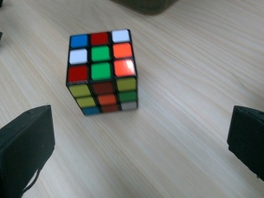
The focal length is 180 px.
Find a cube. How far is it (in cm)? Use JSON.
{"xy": [101, 69], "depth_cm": 14.0}
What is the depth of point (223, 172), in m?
0.151
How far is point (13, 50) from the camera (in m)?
0.240
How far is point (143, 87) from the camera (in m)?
0.199
